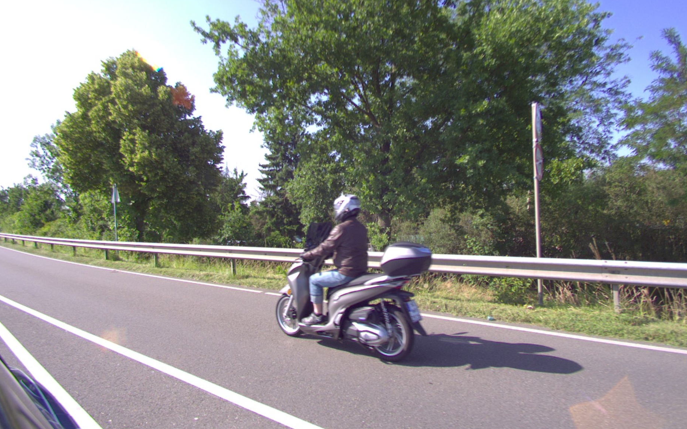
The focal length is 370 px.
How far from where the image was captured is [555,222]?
15.1 meters

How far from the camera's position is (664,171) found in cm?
1222

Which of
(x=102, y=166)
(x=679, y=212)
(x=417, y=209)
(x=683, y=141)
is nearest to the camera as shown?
(x=417, y=209)

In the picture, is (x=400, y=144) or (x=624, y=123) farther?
(x=624, y=123)

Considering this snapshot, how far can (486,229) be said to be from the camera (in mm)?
16225

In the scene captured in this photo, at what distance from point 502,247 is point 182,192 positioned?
1418 cm

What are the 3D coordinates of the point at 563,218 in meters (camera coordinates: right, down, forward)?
(8.53, 0.15, 14.53)

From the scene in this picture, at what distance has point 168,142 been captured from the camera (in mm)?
17120

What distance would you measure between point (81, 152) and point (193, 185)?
5122 millimetres

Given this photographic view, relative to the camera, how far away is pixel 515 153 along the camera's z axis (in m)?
9.93

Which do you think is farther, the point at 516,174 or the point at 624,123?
the point at 624,123

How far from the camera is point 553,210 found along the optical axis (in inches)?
577

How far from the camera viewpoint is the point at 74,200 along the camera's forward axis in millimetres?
28744

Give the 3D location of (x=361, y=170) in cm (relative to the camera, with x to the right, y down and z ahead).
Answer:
(48, -119, 1026)

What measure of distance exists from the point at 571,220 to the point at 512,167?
898 centimetres

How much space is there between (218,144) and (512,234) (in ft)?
52.3

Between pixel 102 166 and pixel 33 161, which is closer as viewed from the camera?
pixel 102 166

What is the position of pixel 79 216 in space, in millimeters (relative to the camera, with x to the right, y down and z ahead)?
(-19049, 180, 26383)

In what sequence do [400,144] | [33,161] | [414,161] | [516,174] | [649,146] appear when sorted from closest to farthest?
[516,174], [400,144], [414,161], [649,146], [33,161]

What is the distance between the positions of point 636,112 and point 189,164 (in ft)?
63.2

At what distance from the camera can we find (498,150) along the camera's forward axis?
8.36m

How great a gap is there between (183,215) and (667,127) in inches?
767

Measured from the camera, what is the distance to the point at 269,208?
1712 inches
